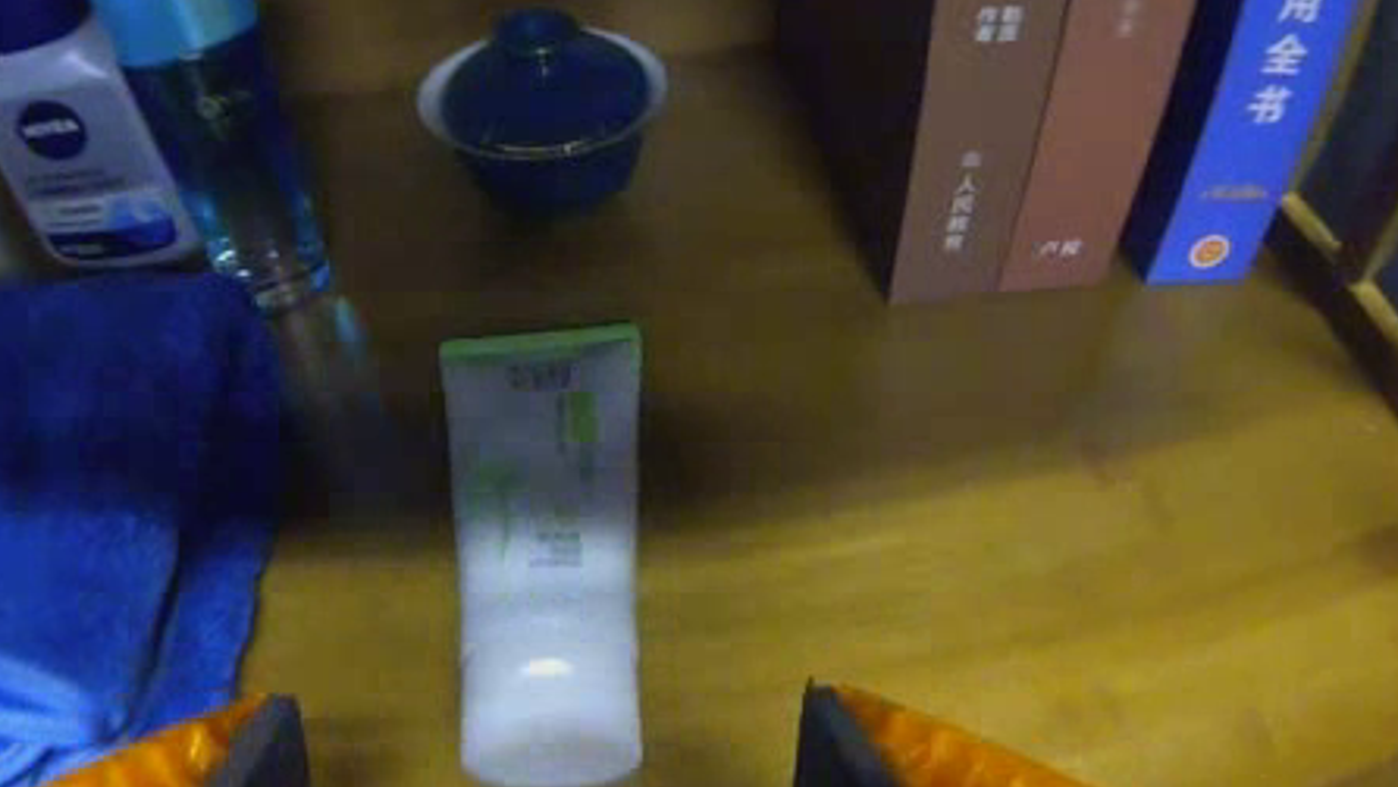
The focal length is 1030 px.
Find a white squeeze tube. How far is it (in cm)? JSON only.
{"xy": [546, 553], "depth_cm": 21.0}
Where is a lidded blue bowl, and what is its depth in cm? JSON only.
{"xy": [546, 108], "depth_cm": 29.2}
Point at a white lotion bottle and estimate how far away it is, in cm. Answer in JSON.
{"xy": [67, 114], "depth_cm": 28.2}
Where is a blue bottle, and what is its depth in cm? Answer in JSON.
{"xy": [208, 95], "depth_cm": 25.0}
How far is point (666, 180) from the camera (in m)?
0.343
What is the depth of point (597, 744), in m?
0.182
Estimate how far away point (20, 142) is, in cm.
29.1
